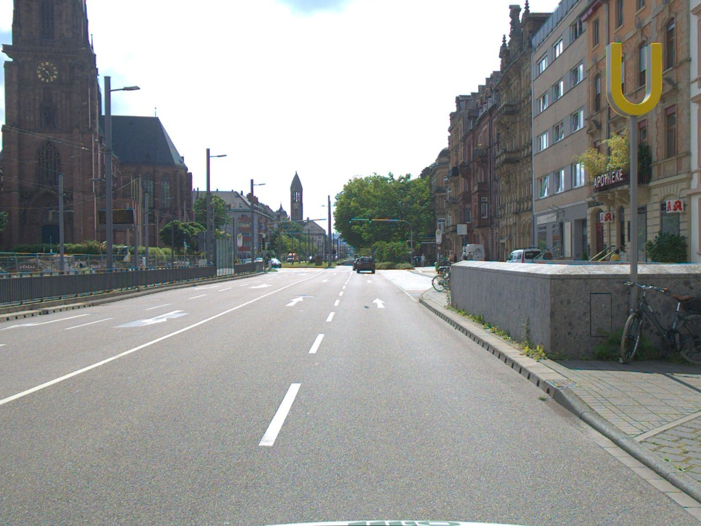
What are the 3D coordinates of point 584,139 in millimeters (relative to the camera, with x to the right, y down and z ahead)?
(14378, -7208, 43094)

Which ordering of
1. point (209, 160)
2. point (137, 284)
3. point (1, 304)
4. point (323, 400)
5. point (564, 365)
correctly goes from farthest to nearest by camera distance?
1. point (209, 160)
2. point (137, 284)
3. point (1, 304)
4. point (564, 365)
5. point (323, 400)

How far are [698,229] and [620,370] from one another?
22.7 meters

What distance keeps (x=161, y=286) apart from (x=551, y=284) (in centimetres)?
2941

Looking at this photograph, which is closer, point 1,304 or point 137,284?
point 1,304

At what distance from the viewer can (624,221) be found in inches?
1451

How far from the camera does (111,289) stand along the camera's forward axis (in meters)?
29.9

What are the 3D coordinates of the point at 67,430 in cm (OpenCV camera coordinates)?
(-253, 143, 639)

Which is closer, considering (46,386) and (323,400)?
(323,400)

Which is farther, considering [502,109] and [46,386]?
[502,109]

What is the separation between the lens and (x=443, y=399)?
310 inches

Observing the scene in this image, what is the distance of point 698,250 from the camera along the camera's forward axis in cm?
2897

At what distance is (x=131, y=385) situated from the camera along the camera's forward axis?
8637mm

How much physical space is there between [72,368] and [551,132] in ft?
150

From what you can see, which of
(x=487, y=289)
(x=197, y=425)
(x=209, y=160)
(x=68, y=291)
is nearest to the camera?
(x=197, y=425)

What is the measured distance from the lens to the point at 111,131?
100 feet

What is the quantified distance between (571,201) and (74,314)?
3385cm

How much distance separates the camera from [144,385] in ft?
28.2

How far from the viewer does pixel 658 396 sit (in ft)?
24.9

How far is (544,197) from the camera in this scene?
52.5 metres

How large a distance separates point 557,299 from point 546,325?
0.60 meters

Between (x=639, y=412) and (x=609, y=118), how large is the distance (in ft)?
115

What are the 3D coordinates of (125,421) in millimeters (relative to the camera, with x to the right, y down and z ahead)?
(-2129, 1432, 6752)
